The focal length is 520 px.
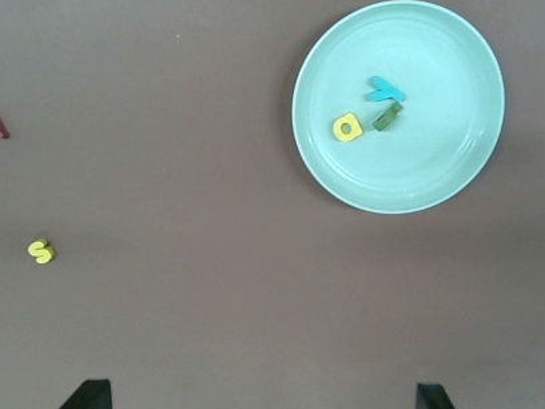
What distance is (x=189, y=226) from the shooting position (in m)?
0.551

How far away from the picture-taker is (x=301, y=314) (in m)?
0.578

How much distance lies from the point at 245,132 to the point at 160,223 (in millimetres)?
133

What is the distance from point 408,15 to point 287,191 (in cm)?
20.4

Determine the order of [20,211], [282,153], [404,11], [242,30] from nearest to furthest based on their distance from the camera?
1. [404,11]
2. [242,30]
3. [282,153]
4. [20,211]

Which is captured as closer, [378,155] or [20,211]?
[378,155]

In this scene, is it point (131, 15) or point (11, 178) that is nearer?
point (131, 15)

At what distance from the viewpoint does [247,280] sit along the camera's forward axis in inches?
22.35

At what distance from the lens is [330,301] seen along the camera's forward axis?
0.571 m

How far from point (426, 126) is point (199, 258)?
0.897 feet

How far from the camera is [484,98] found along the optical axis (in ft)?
1.564

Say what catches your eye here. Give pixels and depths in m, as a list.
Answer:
- green plate (441, 158): 0.507 m

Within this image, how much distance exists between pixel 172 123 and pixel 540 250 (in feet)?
1.337

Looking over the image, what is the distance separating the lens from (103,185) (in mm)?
541

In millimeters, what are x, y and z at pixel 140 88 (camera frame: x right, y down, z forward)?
(-127, -112, 507)

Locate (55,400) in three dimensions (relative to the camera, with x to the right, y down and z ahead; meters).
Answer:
(-0.261, 0.236, 0.633)

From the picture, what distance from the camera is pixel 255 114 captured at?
1.672 ft

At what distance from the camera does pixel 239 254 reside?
558mm
